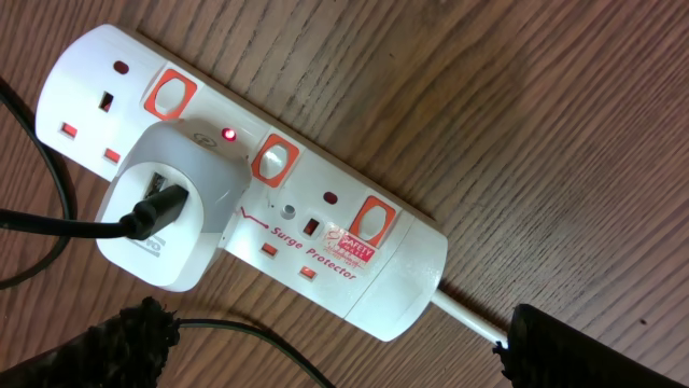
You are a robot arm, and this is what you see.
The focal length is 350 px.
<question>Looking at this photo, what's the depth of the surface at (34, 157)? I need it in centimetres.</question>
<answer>Roughly 19.2 cm.</answer>
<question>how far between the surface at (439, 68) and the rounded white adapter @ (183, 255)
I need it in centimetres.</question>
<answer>Approximately 14.1 cm.</answer>
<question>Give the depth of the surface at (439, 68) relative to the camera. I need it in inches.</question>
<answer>6.6 in.</answer>
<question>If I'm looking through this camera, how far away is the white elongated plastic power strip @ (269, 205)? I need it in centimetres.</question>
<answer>Its depth is about 16.4 cm.</answer>
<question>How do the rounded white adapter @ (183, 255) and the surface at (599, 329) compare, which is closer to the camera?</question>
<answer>The nearer one is the rounded white adapter @ (183, 255).</answer>
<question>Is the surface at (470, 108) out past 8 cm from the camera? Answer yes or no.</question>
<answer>yes</answer>
